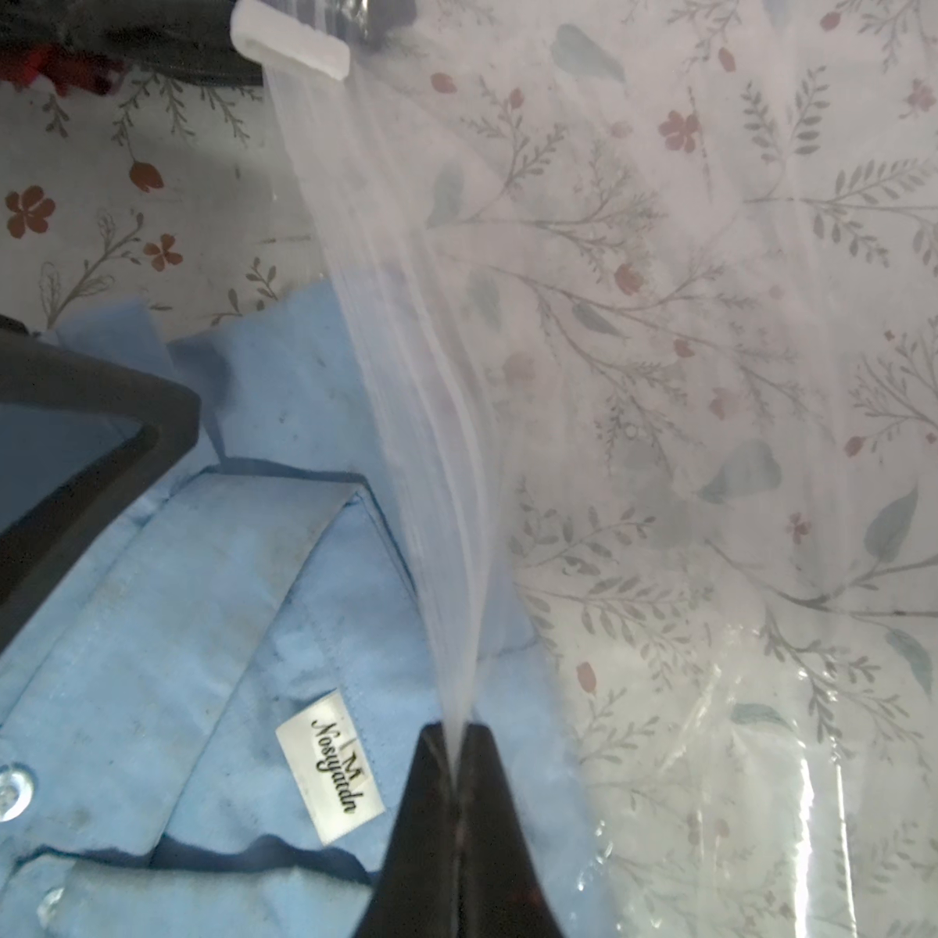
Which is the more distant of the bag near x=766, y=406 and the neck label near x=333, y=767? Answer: The bag
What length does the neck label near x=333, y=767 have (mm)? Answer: 36 mm
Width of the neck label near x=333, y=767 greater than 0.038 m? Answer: No
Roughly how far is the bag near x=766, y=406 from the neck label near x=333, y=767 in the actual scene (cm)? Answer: 19.0 cm
